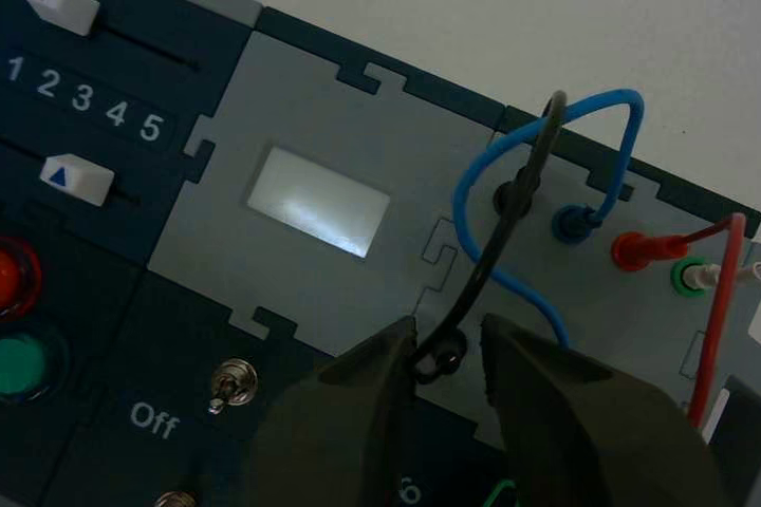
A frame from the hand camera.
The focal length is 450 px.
If the knob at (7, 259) and the toggle switch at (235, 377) are sorted by x with reverse=True, which ends up last, the toggle switch or the knob? the knob
To slide the knob toward the toggle switch, which way should I push it, left or right, from the camera's view? right
Suppose the gripper picks items starting from the bottom of the frame and working up. Which of the toggle switch or the knob does it pick second? the knob
If y grows downward from the top of the photo, does the toggle switch have a smaller y than the knob? no
